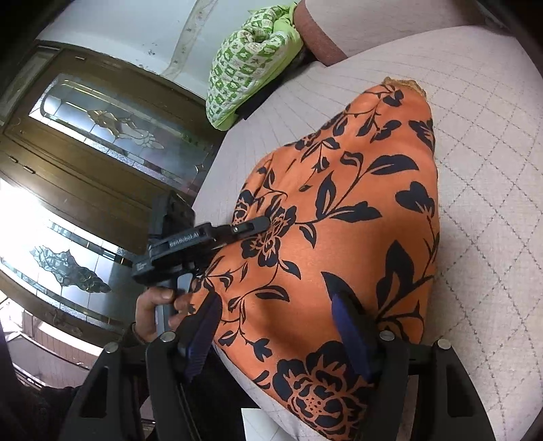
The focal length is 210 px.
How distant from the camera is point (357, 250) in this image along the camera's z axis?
0.363 ft

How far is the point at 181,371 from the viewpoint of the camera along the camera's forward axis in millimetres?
60

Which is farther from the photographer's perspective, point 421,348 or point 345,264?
point 345,264

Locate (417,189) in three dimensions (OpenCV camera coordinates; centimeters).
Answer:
(8.5, -2.8, 10.2)

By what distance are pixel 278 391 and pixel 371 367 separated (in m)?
0.081

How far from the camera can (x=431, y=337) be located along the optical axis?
0.126 m

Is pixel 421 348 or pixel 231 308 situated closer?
pixel 421 348

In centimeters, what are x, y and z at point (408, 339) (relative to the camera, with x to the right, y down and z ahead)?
(7.3, 5.6, 8.7)

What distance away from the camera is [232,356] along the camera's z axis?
139 mm

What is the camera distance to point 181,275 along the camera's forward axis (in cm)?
21.0

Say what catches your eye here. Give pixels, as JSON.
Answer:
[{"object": "pale quilted cushion", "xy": [482, 190]}]

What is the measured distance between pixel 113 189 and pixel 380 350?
1.135 m

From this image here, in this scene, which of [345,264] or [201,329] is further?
[345,264]

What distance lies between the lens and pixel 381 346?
66 mm

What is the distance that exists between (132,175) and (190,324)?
1.045 meters

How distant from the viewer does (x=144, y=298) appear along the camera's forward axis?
7.73 inches

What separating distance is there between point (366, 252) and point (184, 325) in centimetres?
9.9

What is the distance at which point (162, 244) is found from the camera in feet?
0.601
